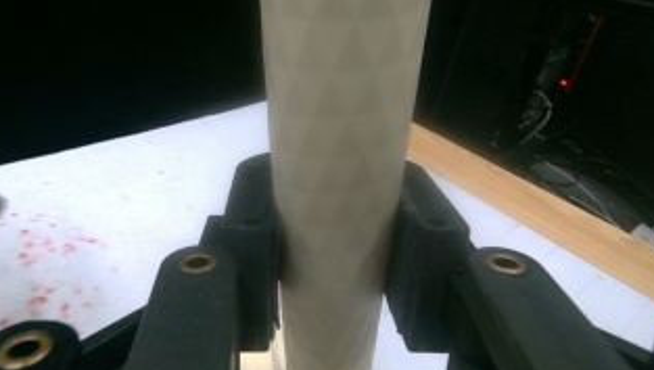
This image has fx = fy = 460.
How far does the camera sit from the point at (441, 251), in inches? around 3 in
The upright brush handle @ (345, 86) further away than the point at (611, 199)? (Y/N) N
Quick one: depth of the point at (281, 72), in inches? around 3 in
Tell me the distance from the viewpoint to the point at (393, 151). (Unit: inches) around 3 in
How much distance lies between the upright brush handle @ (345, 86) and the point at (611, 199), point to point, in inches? around 73 in
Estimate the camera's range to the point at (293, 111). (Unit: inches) around 3 in
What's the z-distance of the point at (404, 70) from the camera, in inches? around 3 in
